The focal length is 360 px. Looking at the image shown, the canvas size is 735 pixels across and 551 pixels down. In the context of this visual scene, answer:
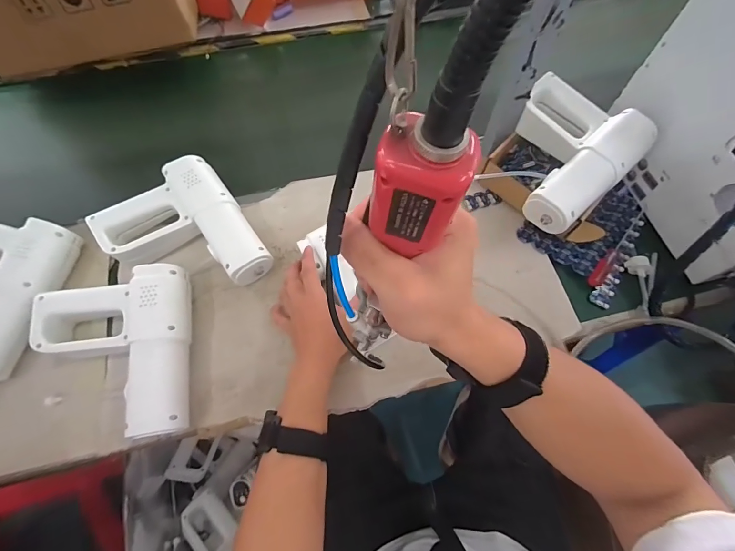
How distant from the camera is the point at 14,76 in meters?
0.667

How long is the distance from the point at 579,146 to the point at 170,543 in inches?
43.48

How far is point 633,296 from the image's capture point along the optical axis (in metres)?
0.514

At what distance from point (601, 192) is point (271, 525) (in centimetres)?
53.7

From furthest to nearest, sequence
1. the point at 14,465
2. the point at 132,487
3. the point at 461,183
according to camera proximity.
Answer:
the point at 132,487 → the point at 14,465 → the point at 461,183

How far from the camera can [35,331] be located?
1.481 ft

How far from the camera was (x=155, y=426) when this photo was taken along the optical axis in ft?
1.332

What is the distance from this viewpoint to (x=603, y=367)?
1051 mm

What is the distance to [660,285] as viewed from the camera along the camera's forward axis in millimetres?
413

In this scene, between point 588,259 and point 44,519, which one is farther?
point 44,519

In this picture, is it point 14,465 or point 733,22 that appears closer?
point 733,22

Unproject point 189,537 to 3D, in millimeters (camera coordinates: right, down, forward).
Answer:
(-383, 564, 770)

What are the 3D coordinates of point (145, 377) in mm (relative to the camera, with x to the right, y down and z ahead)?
(-264, 122, 426)

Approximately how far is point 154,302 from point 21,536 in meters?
0.776

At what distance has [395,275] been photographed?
0.185m

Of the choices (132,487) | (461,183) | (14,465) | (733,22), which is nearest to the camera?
(461,183)

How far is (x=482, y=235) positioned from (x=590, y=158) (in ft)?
0.553

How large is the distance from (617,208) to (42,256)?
2.764 feet

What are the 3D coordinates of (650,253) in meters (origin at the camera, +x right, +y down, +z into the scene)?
(0.425, -0.033, 0.536)

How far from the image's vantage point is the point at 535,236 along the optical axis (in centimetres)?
55.3

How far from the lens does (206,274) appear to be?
537mm

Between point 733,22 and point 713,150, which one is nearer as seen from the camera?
point 733,22

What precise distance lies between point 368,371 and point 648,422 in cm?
29.7
